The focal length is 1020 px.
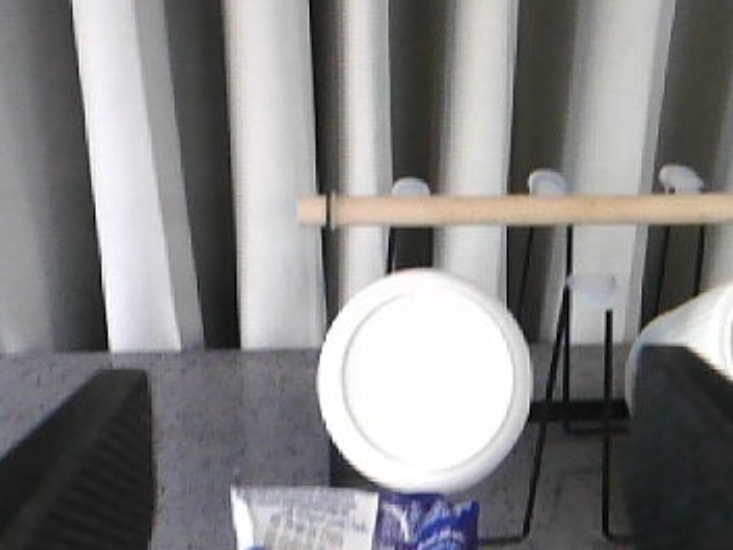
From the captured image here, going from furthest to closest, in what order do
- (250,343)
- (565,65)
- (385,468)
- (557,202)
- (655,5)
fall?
1. (250,343)
2. (565,65)
3. (655,5)
4. (557,202)
5. (385,468)

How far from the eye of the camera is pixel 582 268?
0.64 meters

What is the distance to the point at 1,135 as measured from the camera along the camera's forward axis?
602mm

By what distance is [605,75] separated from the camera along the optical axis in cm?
56.6

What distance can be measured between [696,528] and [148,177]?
1.749ft

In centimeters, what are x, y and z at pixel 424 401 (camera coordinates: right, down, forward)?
(2.3, 5.0, 40.9)

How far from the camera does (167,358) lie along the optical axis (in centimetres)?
66.5

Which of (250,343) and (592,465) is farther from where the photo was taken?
(250,343)

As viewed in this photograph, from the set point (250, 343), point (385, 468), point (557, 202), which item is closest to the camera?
point (385, 468)

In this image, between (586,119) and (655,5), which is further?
(586,119)

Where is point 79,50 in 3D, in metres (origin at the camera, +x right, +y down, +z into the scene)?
(-0.160, -0.125, 0.569)

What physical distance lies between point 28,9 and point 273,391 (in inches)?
10.44

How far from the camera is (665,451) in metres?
0.10

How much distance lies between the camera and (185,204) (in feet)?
2.05

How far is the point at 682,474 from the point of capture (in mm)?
100

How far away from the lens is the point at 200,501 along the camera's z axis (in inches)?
21.92

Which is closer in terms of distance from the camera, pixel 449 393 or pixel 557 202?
pixel 449 393

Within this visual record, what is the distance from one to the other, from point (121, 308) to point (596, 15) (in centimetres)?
34.2

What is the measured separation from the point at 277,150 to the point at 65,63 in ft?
0.46

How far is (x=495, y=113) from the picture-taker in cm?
57.2

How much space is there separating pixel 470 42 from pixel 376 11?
0.182 feet

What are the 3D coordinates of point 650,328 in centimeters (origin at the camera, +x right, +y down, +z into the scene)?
(13.5, 2.6, 48.4)

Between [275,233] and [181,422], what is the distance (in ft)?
0.40
